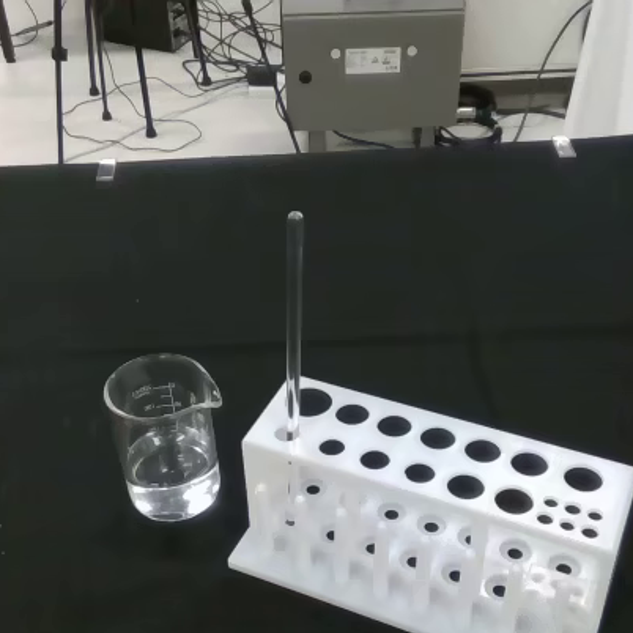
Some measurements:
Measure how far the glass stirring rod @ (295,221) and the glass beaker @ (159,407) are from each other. 9.1 inches
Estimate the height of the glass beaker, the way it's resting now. 3.9 inches
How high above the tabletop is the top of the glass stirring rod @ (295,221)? 9.7 inches
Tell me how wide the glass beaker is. 2.4 inches
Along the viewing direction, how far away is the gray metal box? 93.2 inches
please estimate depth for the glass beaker 26.4 inches
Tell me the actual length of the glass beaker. 4.5 inches
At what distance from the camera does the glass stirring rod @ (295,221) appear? 19.3 inches
